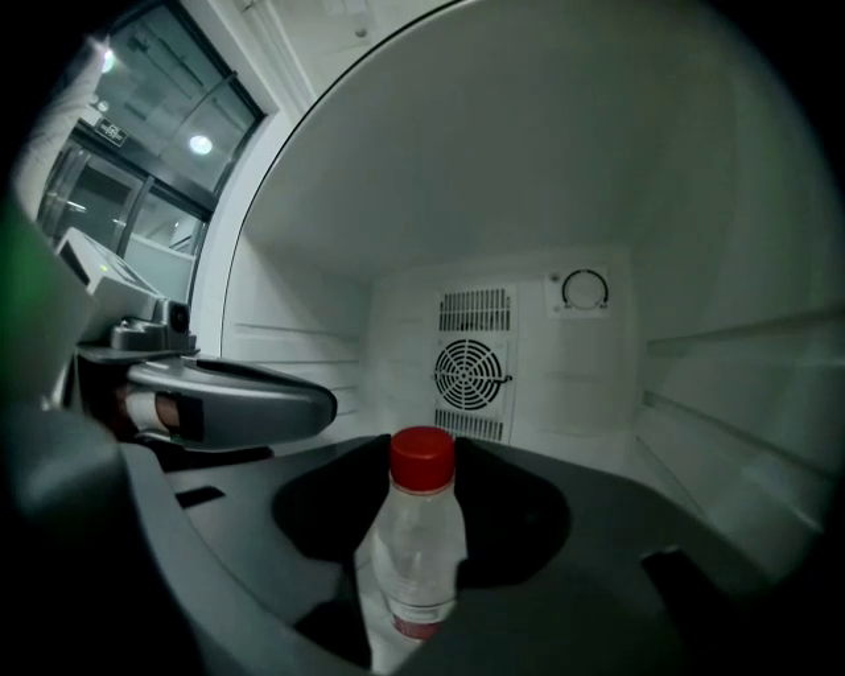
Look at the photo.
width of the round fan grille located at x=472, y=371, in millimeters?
82 millimeters or so.
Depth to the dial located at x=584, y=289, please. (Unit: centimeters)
The depth is 16.3 centimeters.
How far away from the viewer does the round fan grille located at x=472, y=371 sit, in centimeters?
21.5 centimeters from the camera.
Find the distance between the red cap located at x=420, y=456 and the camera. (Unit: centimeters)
8.1 centimeters.
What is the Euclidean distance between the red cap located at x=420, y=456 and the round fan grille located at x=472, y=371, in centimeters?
My estimate is 14.5 centimeters.
